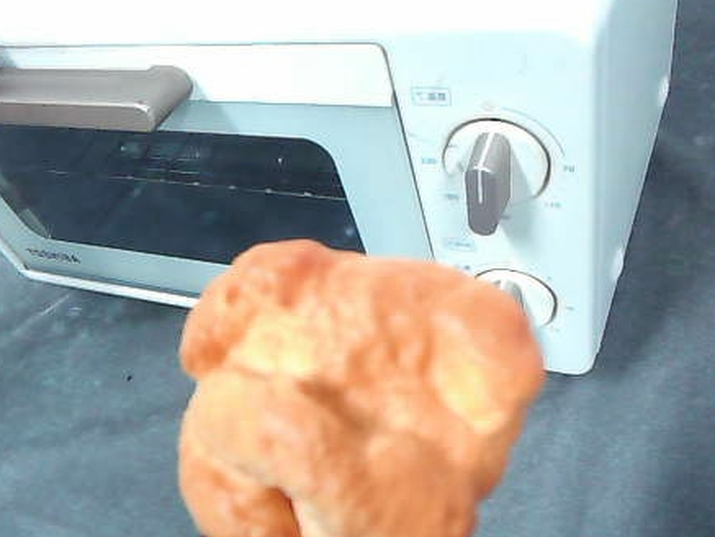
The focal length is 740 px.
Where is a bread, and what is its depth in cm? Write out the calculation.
Location: (367, 383)
Opposite edges: (182, 492), (488, 492)
Apparent size = 488 - 182 = 306 px
Real size ≈ 4.3 cm
Depth = focal length × real size / apparent size = 740 × 4.3 / 306 = 10.4 cm
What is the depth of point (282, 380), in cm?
9.8
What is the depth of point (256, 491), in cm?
10.0
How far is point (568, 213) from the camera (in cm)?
26.2
